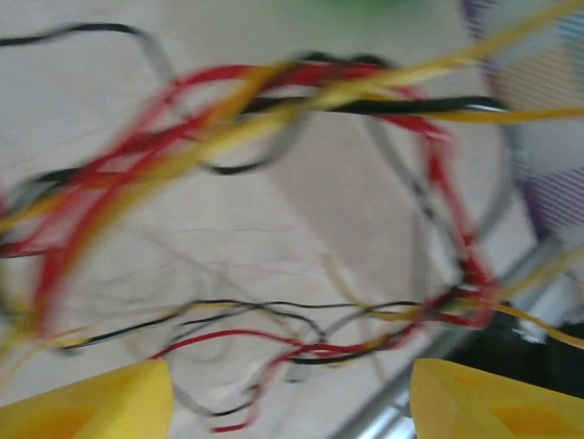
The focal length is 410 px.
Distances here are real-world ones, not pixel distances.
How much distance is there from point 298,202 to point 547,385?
0.877 feet

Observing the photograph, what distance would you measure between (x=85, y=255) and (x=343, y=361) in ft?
0.704

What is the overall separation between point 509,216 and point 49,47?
542 millimetres

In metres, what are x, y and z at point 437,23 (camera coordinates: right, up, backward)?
(0.182, 0.245, -0.516)

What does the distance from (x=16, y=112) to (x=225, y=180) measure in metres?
0.132

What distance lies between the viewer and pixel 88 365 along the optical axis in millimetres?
227

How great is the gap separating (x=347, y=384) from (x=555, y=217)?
49.2 cm

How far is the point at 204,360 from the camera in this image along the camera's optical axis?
0.267m

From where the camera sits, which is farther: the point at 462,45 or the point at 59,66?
the point at 462,45

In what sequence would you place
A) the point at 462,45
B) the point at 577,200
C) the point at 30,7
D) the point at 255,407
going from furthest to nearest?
the point at 577,200 > the point at 462,45 > the point at 255,407 > the point at 30,7

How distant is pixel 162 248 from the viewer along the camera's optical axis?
263 millimetres

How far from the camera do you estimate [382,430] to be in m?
0.349

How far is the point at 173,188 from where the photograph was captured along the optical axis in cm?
27.5

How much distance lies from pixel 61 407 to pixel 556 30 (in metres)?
0.697

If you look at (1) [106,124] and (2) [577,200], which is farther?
(2) [577,200]

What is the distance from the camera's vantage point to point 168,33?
291 mm

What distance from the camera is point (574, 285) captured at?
63.9cm

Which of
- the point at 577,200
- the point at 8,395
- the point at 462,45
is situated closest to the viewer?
the point at 8,395

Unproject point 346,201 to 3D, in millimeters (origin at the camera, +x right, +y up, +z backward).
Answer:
(49, 16, -369)

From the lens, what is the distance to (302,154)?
0.348m

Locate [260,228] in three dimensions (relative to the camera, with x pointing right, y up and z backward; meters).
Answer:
(-0.024, -0.007, -0.311)

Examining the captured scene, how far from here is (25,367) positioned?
210mm

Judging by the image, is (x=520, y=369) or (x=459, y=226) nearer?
(x=520, y=369)
